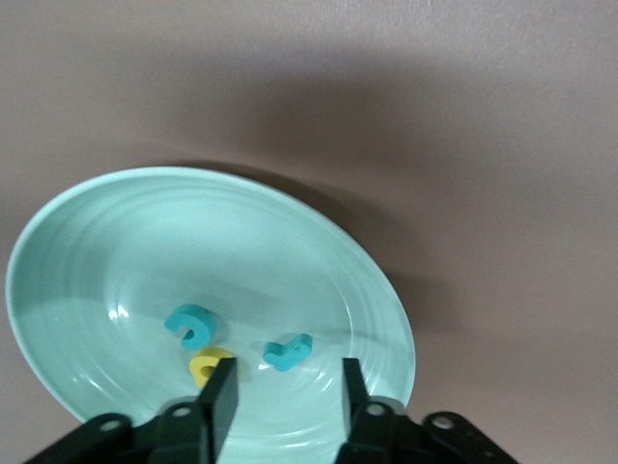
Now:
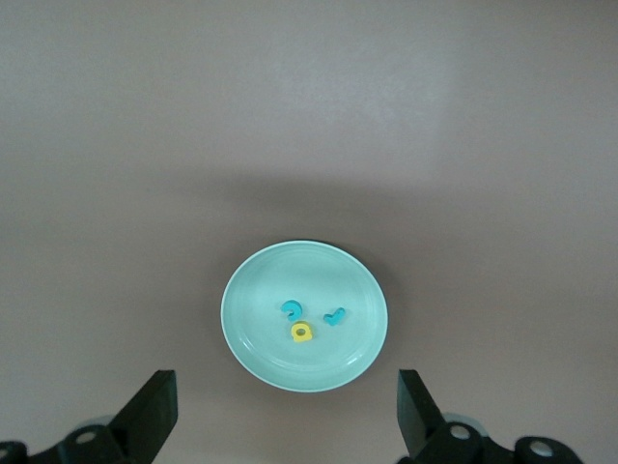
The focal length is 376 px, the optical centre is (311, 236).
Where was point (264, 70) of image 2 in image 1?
out of view
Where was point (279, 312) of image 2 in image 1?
[163, 328]
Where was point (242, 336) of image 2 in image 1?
[86, 364]
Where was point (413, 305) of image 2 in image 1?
[471, 348]
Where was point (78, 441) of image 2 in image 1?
on the gripper
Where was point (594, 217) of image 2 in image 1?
out of view
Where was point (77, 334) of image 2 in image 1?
out of view
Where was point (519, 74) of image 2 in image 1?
out of view
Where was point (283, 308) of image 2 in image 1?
[170, 324]
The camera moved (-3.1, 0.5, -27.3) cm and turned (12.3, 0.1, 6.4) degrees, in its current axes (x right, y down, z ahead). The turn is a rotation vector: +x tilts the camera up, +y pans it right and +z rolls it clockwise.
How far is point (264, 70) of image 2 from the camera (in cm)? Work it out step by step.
Match in image 1: out of view, so can't triangulate
Depth by eye ≈ 39.1 cm
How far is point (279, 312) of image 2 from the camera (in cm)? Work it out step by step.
Match in image 1: (163, 328)
Lens distortion: small
With the camera's turn undone = (163, 328) rotated by (-12.3, -0.1, -6.4) degrees = (166, 438)
Parallax in y = 438 − 312 = 126 px
Pixels from centre = 438 − 236 = 202 px
Depth = (focal length × move down − pixels from centre × move ahead) ÷ parallax = (376 × 0.5 − 202 × (-27.3)) ÷ 126 = (188 − (-5514.6)) ÷ 126 = 5702.6 ÷ 126 = 45.3 cm
